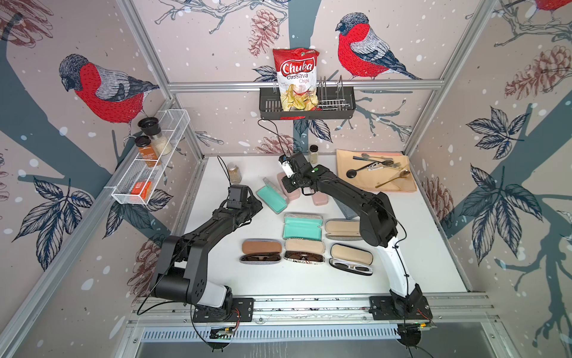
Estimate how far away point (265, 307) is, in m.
0.765
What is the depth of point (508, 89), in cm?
67.7
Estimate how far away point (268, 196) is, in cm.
105.2
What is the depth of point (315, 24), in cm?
80.5
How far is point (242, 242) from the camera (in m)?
0.874
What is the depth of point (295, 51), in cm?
82.9
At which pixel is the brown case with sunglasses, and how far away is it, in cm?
(257, 251), 86.7 cm
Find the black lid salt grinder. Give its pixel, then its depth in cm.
(149, 126), 72.8 cm
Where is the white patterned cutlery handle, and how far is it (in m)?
(375, 166), 1.159 m
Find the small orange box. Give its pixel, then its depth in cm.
(139, 188), 67.9 cm
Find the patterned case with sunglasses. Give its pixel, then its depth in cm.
(304, 251), 86.6 cm
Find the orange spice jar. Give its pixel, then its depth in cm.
(146, 152), 70.9 cm
